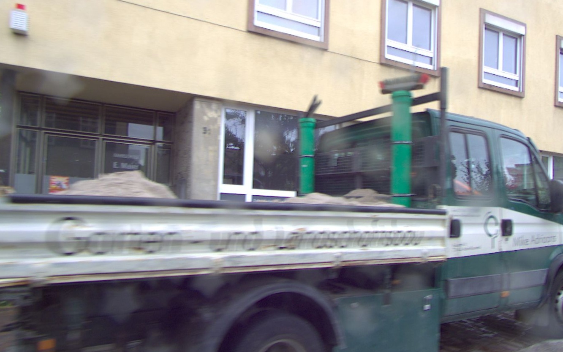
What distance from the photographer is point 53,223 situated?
75.3 inches

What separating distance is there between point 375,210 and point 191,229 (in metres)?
1.36

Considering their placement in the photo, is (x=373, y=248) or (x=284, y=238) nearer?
(x=284, y=238)

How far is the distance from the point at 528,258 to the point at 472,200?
3.69ft

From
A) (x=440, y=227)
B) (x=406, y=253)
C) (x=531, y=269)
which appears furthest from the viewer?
(x=531, y=269)

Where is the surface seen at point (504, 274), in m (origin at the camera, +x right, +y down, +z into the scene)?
(2.18, 0.93, 4.06)

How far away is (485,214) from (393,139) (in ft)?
3.94

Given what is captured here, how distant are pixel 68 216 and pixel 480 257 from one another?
11.1 ft

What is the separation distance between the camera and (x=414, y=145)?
3.69 m

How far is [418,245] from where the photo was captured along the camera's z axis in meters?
3.23

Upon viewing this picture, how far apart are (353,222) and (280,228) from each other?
0.61 metres

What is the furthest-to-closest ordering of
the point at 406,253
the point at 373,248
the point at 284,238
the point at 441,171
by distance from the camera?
the point at 441,171, the point at 406,253, the point at 373,248, the point at 284,238

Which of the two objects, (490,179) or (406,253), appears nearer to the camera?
(406,253)

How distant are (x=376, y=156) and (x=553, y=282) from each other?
99.7 inches

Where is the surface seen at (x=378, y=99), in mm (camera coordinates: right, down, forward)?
(892, -673, 3875)

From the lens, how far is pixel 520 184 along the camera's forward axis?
410 cm

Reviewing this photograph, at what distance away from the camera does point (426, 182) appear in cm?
348

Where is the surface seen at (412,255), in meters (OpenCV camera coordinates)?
(1.00, 0.58, 3.18)

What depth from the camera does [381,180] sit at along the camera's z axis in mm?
3980

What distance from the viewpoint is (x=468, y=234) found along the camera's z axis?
3.79 meters

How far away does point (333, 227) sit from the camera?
275 cm

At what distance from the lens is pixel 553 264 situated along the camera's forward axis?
433 cm

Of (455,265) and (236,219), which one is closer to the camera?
(236,219)
